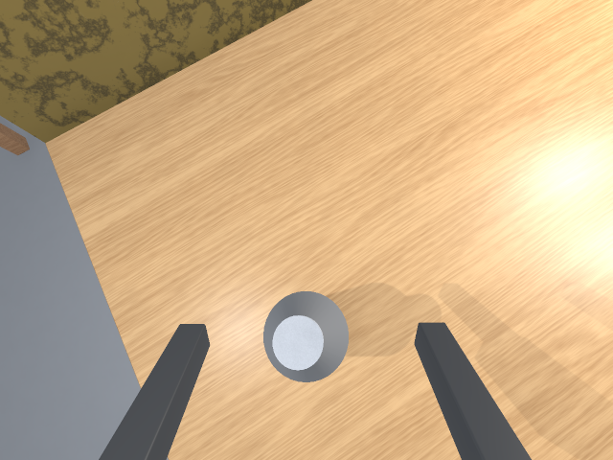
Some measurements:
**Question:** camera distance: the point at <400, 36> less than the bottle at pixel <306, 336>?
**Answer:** No.

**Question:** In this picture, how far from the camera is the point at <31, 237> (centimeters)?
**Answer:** About 123.7 centimeters.

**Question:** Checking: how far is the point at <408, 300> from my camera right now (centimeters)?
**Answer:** About 37.2 centimeters.

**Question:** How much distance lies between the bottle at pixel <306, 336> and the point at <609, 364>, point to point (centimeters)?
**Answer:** About 40.4 centimeters.

